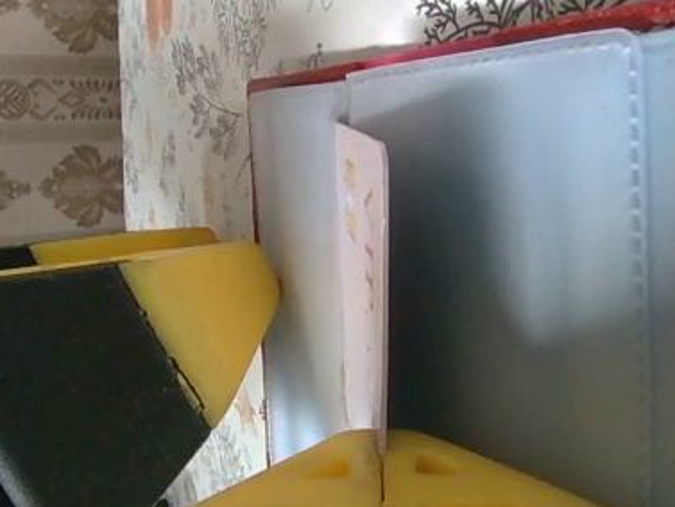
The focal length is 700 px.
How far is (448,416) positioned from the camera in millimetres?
105

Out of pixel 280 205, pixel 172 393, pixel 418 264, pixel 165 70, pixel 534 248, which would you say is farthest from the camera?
pixel 165 70

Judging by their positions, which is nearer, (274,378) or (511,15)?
(511,15)

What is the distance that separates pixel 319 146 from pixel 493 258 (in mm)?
56

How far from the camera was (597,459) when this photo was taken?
77 millimetres

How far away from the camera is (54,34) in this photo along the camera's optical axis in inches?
20.80

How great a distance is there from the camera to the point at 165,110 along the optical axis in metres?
0.33

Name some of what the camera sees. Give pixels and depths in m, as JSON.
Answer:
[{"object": "pinkish-white credit card", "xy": [364, 271], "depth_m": 0.108}, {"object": "card holder", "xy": [600, 271], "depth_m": 0.073}]

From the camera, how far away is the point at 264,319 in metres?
0.15

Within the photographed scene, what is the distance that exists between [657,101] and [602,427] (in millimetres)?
36

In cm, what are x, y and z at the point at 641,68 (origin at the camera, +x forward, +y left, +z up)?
(6.4, -2.9, 1.8)

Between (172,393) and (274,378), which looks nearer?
(172,393)

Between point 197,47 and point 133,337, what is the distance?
6.19 inches

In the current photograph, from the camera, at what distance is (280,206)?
0.16 meters

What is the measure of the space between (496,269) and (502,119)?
19 millimetres

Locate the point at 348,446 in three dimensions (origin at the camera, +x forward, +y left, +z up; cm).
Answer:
(8.6, -0.1, -2.3)

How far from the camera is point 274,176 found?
0.16 m

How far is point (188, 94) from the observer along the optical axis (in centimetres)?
27.6
